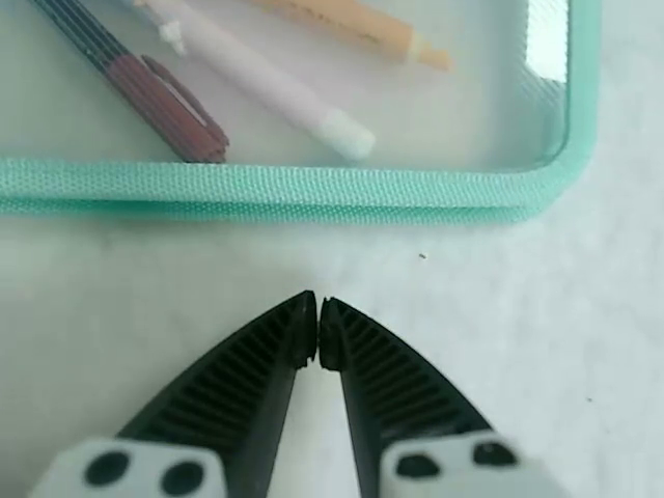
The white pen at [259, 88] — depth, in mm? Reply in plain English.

The white pen at [259, 88] appears at a camera distance of 151 millimetres.

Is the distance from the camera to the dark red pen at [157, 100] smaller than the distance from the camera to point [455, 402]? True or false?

False.

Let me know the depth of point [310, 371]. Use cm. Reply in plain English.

The range from the camera to point [310, 371] is 15.5 centimetres.

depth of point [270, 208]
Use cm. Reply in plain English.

Relative to the camera, point [270, 208] sits at a depth of 15.5 centimetres.

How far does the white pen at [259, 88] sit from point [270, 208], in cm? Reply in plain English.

Point [270, 208] and the white pen at [259, 88] are 3.8 centimetres apart.

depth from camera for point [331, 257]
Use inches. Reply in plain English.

From the lens, point [331, 257] is about 6.2 inches away.

